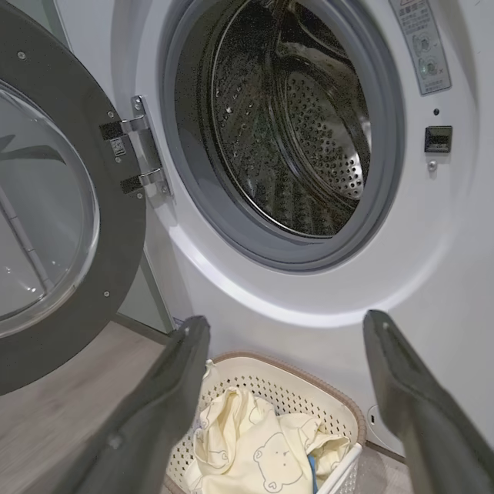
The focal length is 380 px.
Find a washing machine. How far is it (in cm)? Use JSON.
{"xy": [311, 145], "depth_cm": 43.2}
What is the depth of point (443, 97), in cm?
29.9
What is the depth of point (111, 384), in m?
0.849
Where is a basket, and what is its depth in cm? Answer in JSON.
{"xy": [298, 393], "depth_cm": 58.9}
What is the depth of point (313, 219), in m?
0.488
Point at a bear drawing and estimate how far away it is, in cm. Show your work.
Position in the image: (280, 470)
Edges: (264, 444), (286, 484)
Size in pixels = sqrt((286 - 264)^2 + (484 - 444)^2) = 46 px
Physical size ≈ 5.8 cm
Distance = focal length * physical size / size in pixels = 380 * 5.8 / 46 = 47.9 cm
